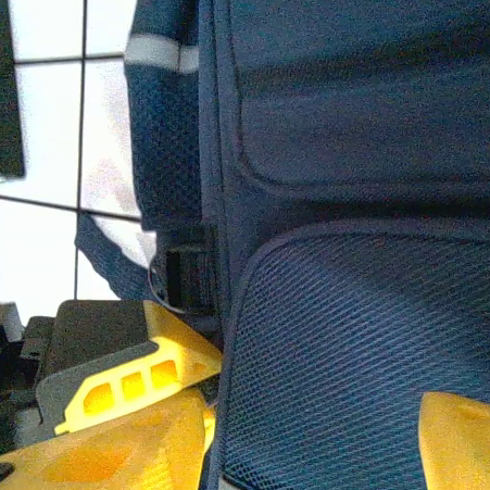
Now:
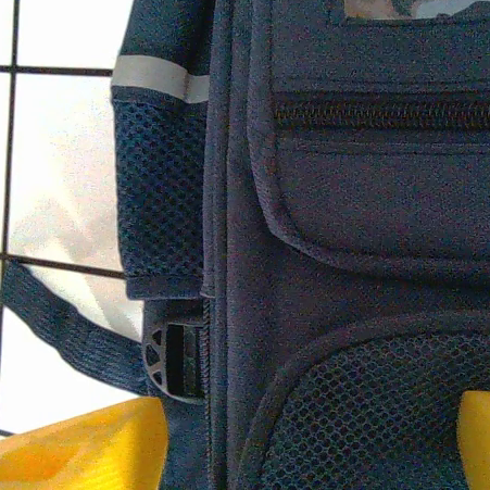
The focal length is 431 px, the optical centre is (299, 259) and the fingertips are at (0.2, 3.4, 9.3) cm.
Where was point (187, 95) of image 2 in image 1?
[180, 63]
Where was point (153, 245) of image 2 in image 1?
[158, 187]
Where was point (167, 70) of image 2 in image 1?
[164, 44]
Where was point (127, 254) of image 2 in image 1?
[140, 195]
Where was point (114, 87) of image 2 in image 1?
[126, 64]
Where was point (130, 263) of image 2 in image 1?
[142, 202]
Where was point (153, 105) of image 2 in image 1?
[155, 76]
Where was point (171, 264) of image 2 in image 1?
[170, 202]
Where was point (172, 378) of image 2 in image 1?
[171, 295]
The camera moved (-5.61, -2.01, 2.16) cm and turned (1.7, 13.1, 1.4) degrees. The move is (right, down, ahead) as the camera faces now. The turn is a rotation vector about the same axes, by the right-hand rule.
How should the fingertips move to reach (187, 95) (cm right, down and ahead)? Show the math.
Same point in image 1: (180, 63)
Lens distortion: small
Corrected for the turn = (180, 63) rotated by (-1.7, -13.1, -1.4) degrees = (62, 65)
Shift in x = 62 - 187 = -125 px
Pixels from centre = 62 - 299 = -237 px
Depth = (focal length · move right - pixels from centre · move ahead) / shift = (431 · (-5.61) - (-237) · 2.16) / (-125) = (-2417.91 - (-511.92)) / (-125) = -1905.99 / (-125) = 15.2 cm
Right of the camera = (x - centre x) · depth / focal length = (187 - 299) · 15.2 / 431 = -3.9 cm
Down from the camera = (y - centre y) · depth / focal length = (95 - 259) · 15.2 / 431 = -5.8 cm
Offset = (right, down, depth) - fingertips = (-3.9, -5.8, 15.2) - (0.2, 3.4, 9.3) = (-4.1, -9.2, 5.9) cm
Between the fingers? no
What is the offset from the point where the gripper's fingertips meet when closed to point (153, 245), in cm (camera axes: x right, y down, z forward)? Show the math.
Same point in image 1: (158, 187)
Lens distortion: small
Corrected for the turn = (158, 187) rotated by (-1.7, -13.1, -1.4) degrees = (37, 198)
Shift in x = 37 - 153 = -116 px
Pixels from centre = 37 - 299 = -262 px
Depth = (focal length · move right - pixels from centre · move ahead) / shift = (431 · (-5.61) - (-262) · 2.16) / (-116) = (-2417.91 - (-565.92)) / (-116) = -1851.99 / (-116) = 16.0 cm
Right of the camera = (x - centre x) · depth / focal length = (153 - 299) · 16.0 / 431 = -5.4 cm
Down from the camera = (y - centre y) · depth / focal length = (245 - 259) · 16.0 / 431 = -0.5 cm
Offset = (right, down, depth) - fingertips = (-5.4, -0.5, 16.0) - (0.2, 3.4, 9.3) = (-5.6, -3.9, 6.7) cm
Between the fingers? no
